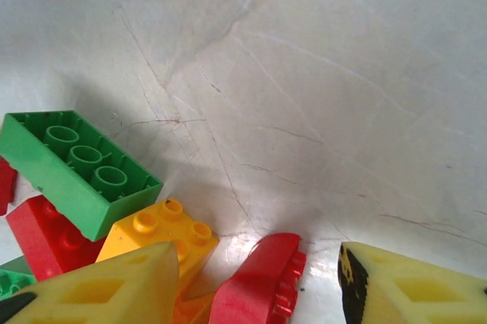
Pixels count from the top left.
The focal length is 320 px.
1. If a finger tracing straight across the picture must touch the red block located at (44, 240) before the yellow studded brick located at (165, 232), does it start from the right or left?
left
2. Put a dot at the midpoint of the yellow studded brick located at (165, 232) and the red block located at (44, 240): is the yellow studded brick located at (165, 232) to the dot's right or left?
right
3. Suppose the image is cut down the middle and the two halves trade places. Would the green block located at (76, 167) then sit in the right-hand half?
yes
